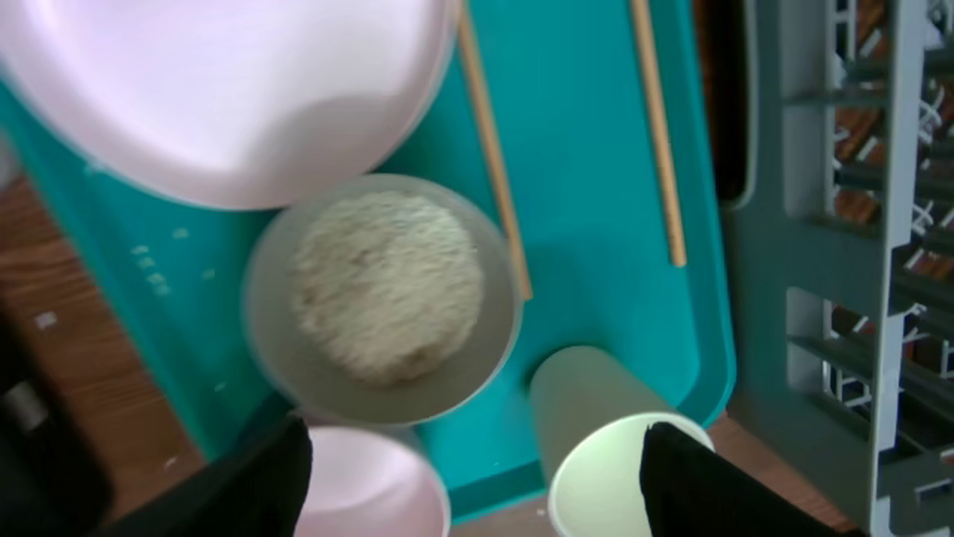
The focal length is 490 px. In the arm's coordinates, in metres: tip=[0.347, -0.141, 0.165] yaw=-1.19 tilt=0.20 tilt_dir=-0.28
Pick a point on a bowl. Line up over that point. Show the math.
Bowl: at (333, 396)
Going straight down, the gripper lands at: (436, 245)
Offset right in the image ≈ -0.054 m
Offset up in the image ≈ -0.073 m
Image right, in the arm's axes = (cos(yaw), sin(yaw)) = (cos(-1.19), sin(-1.19)) = (0.372, -0.928)
Image up, in the arm's axes = (-sin(yaw), cos(yaw)) = (0.928, 0.372)
Move = offset right × image right + offset up × image up = -0.054 × (0.372, -0.928) + (-0.073) × (0.928, 0.372) = (-0.088, 0.023) m
Goal = tip + move = (0.347, -0.141) + (-0.088, 0.023) = (0.259, -0.118) m
Length of the move = √((-0.088)² + 0.023²) = 0.091 m
Lined up to begin with (within 0.02 m)? 0.091 ≥ 0.02, so no
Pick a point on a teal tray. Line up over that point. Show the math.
Teal tray: at (164, 248)
Going straight down, the gripper lands at: (436, 245)
Offset right in the image ≈ -0.134 m
Offset up in the image ≈ -0.002 m
Image right, in the arm's axes = (cos(yaw), sin(yaw)) = (cos(-1.19), sin(-1.19)) = (0.372, -0.928)
Image up, in the arm's axes = (-sin(yaw), cos(yaw)) = (0.928, 0.372)
Move = offset right × image right + offset up × image up = -0.134 × (0.372, -0.928) + (-0.002) × (0.928, 0.372) = (-0.052, 0.124) m
Goal = tip + move = (0.347, -0.141) + (-0.052, 0.124) = (0.295, -0.017) m
Length of the move = √((-0.052)² + 0.124²) = 0.134 m
Lined up to begin with (within 0.02 m)? 0.134 ≥ 0.02, so no
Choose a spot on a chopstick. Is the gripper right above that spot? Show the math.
Chopstick: at (479, 91)
Going straight down, the gripper lands at: (436, 245)
Offset right in the image ≈ 0.021 m
Offset up in the image ≈ 0.074 m
Image right, in the arm's axes = (cos(yaw), sin(yaw)) = (cos(-1.19), sin(-1.19)) = (0.372, -0.928)
Image up, in the arm's axes = (-sin(yaw), cos(yaw)) = (0.928, 0.372)
Move = offset right × image right + offset up × image up = 0.021 × (0.372, -0.928) + 0.074 × (0.928, 0.372) = (0.076, 0.008) m
Goal = tip + move = (0.347, -0.141) + (0.076, 0.008) = (0.423, -0.133) m
Length of the move = √(0.076² + 0.008²) = 0.076 m
Lined up (within 0.02 m)? 0.076 ≥ 0.02, so no
